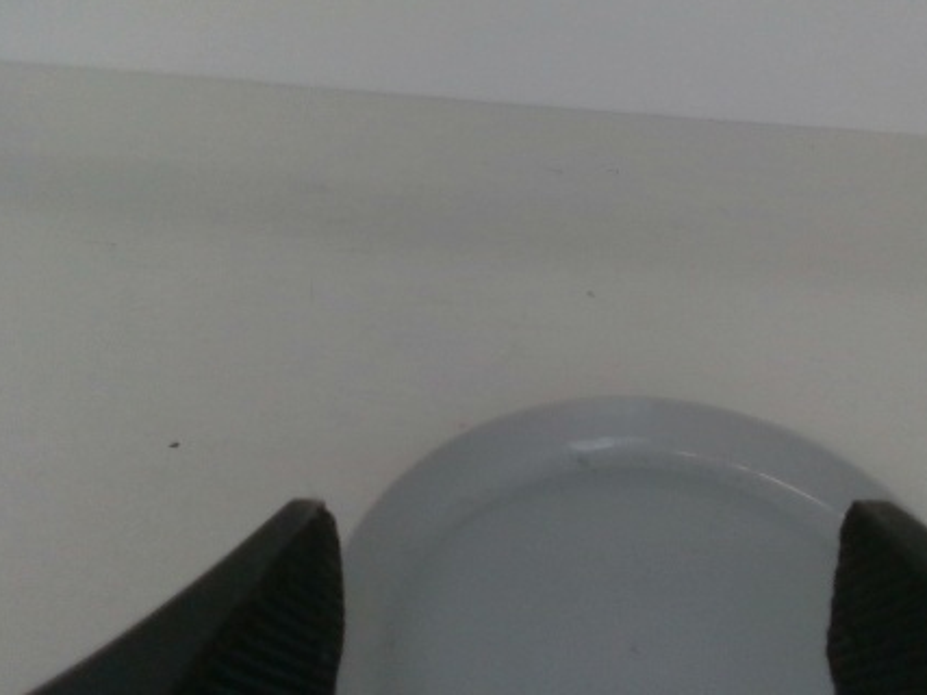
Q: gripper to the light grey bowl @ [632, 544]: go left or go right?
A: right
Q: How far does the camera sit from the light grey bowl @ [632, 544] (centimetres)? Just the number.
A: 31
